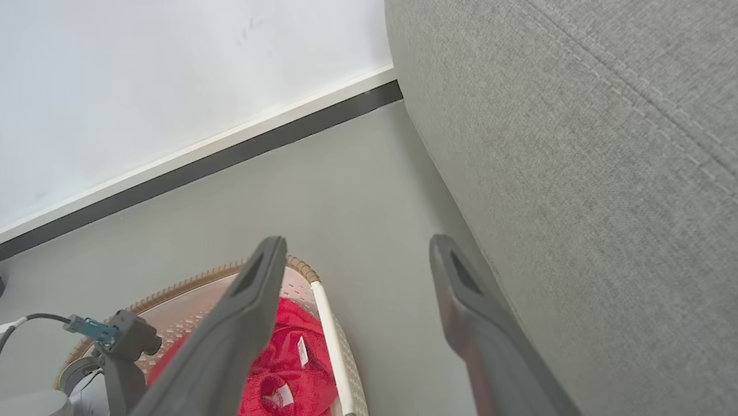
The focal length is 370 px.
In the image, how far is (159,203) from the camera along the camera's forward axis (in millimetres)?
690

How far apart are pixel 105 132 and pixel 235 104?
8.37 inches

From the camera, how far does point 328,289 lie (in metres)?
0.476

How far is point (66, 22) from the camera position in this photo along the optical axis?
0.459 m

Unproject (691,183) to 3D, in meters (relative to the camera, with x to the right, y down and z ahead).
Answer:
(0.105, -0.008, 0.115)

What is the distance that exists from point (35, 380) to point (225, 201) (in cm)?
40.7

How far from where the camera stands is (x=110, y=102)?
1.787ft

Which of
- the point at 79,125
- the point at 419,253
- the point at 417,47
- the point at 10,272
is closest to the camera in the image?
the point at 417,47

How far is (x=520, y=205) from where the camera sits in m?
0.193

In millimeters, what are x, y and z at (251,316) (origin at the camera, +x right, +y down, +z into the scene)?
(-26, 24, 78)

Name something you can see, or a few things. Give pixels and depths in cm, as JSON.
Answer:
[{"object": "white skirting", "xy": [207, 148], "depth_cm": 62.8}, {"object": "plain white wall", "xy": [119, 53], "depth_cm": 49.9}]

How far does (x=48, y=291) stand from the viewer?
2.078 ft

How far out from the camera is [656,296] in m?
0.123

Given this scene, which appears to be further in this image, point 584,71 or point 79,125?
point 79,125

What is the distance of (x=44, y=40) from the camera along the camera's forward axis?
0.466 metres

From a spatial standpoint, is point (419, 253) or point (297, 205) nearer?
point (419, 253)

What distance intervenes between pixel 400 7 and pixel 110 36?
40.3cm

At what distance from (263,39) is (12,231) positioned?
2.031 ft
